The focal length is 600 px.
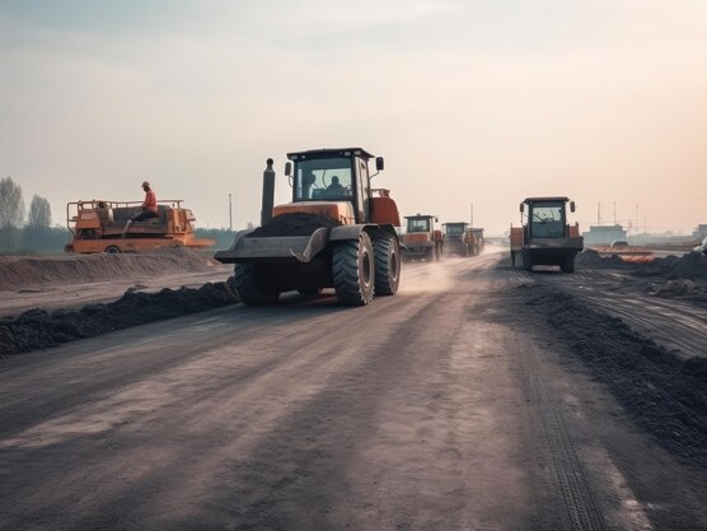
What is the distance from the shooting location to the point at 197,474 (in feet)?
11.5

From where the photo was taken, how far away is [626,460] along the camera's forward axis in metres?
3.78

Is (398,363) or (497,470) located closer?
(497,470)

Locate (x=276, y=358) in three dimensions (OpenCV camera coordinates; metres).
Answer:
(-0.87, 1.05, 6.82)

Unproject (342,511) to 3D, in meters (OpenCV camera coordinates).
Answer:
(-0.05, 1.24, 3.06)

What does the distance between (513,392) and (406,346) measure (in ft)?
7.40

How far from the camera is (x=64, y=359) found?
710cm

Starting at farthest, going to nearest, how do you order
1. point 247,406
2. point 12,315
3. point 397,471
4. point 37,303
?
point 37,303 > point 12,315 > point 247,406 > point 397,471

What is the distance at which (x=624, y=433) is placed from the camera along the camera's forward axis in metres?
4.29

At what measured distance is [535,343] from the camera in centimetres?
777

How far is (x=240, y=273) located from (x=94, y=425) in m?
7.61

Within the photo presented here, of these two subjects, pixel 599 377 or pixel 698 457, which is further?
pixel 599 377

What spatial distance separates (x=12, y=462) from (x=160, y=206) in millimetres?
24764

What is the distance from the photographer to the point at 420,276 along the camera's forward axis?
2230cm

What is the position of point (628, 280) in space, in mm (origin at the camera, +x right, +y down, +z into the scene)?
(8635, 478, 18867)

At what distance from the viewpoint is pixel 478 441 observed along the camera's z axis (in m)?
4.10

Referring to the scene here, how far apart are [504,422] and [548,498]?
131 centimetres

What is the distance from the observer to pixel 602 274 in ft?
73.6

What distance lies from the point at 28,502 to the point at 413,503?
2.02 m

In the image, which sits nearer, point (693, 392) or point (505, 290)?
point (693, 392)

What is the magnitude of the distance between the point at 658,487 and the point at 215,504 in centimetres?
244

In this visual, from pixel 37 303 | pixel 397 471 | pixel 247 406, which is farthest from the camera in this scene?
pixel 37 303

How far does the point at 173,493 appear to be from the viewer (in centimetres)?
326
